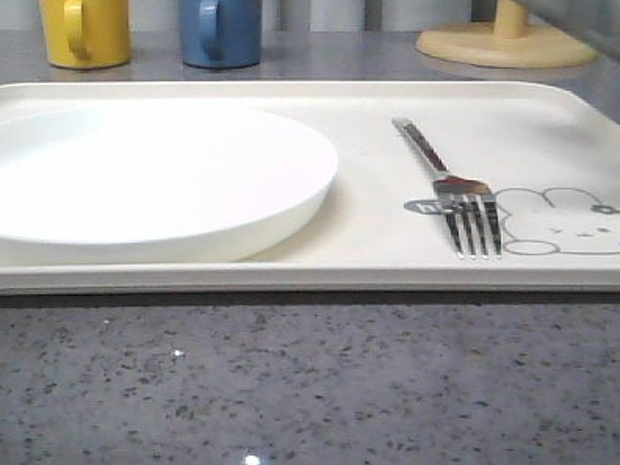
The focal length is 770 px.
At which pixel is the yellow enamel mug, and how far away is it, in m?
(85, 11), 0.589 m
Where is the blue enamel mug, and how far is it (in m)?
(219, 10), 0.593 m
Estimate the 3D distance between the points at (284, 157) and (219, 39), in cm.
23.7
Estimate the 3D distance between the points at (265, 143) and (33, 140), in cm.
12.1
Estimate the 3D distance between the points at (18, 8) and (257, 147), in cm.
47.0
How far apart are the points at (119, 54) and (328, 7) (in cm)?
24.3
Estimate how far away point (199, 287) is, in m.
0.268
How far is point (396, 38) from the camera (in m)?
0.789
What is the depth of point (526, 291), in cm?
27.6
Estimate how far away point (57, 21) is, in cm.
59.7
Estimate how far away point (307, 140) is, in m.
0.384
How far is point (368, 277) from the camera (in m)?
0.266
